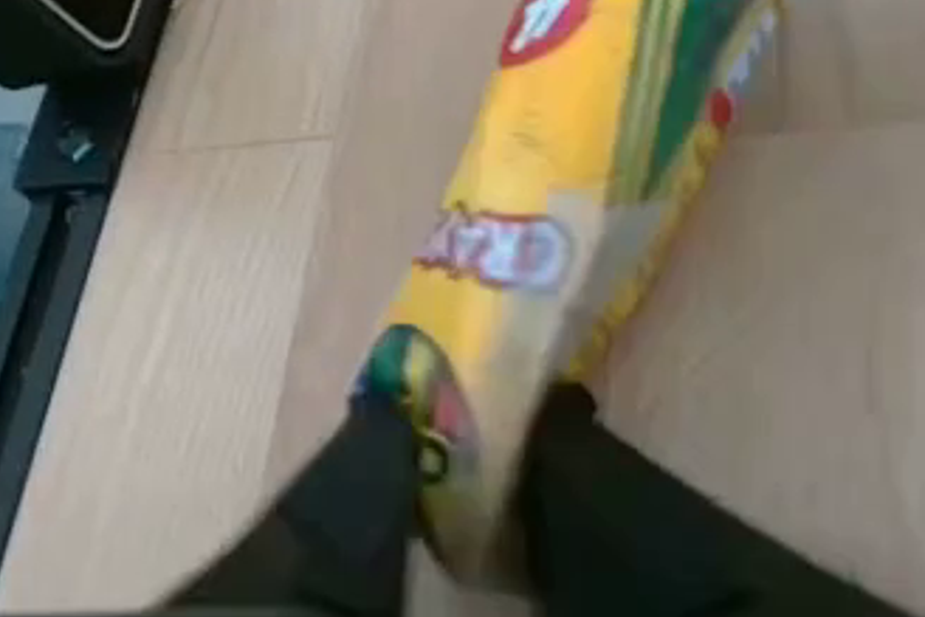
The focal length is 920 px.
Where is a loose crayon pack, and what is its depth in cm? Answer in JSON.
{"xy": [621, 156], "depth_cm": 9.1}
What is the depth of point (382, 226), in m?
0.120
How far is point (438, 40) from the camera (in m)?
0.128
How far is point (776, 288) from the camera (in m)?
0.098
